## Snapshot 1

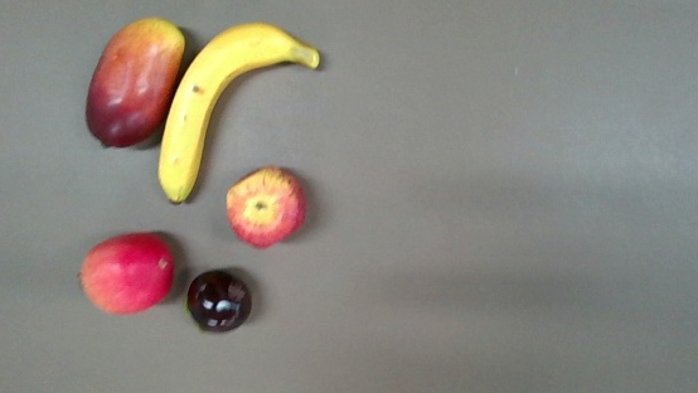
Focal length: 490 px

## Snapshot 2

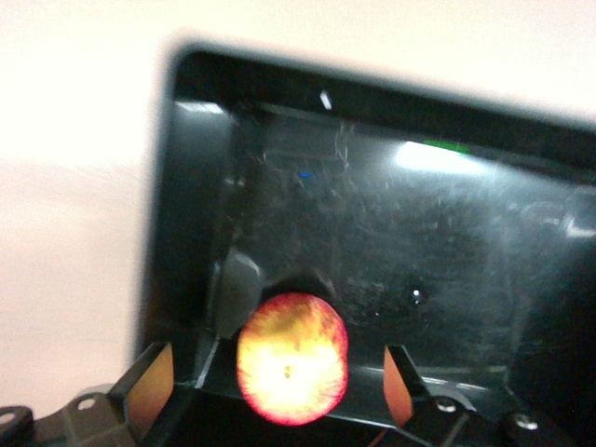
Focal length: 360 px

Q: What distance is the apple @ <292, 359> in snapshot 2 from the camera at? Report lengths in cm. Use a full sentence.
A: Along the camera's viewing axis, the apple @ <292, 359> in snapshot 2 is 19.9 centimeters out.
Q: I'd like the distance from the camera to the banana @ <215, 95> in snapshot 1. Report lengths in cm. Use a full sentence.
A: The range from the camera to the banana @ <215, 95> in snapshot 1 is 43.4 centimeters.
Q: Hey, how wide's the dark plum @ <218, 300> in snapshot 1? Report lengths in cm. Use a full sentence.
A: To grasp the dark plum @ <218, 300> in snapshot 1, the gripper must open about 5.8 centimeters.
